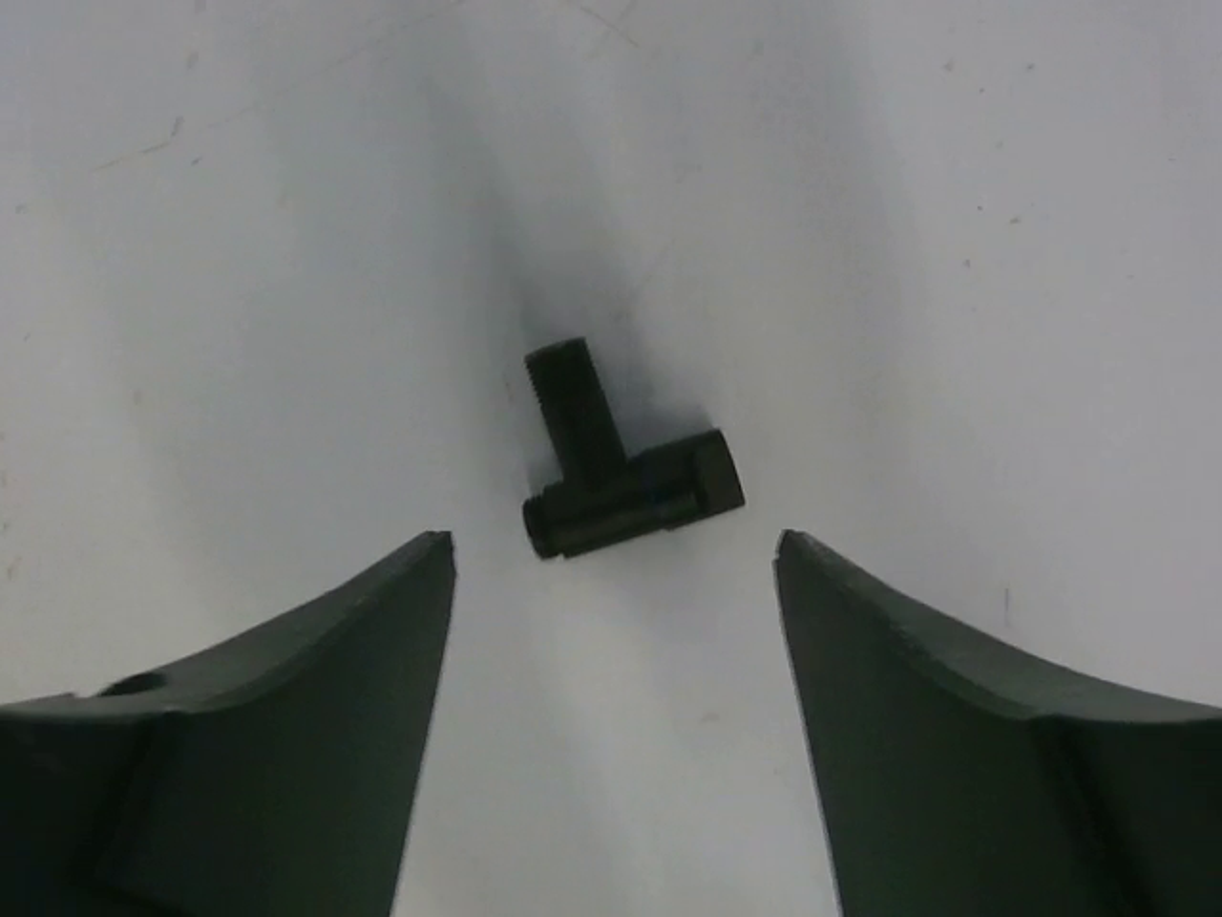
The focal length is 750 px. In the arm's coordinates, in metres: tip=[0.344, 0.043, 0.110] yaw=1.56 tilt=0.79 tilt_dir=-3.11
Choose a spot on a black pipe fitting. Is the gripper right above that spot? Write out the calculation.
Black pipe fitting: at (613, 497)
Spot straight below the gripper: (626, 500)
Error right in the image ≈ -0.003 m
Error up in the image ≈ 0.001 m
Image right, in the arm's axes = (cos(yaw), sin(yaw)) = (cos(1.56), sin(1.56)) = (0.011, 1.000)
Image up, in the arm's axes = (-sin(yaw), cos(yaw)) = (-1.000, 0.011)
Move = error right × image right + error up × image up = -0.003 × (0.011, 1.000) + 0.001 × (-1.000, 0.011) = (-0.001, -0.003) m
New position = tip + move = (0.344, 0.043) + (-0.001, -0.003) = (0.343, 0.040) m
Distance to move = √((-0.001)² + (-0.003)²) = 0.003 m
Lined up (within 0.02 m)? 0.003 < 0.02, so yes
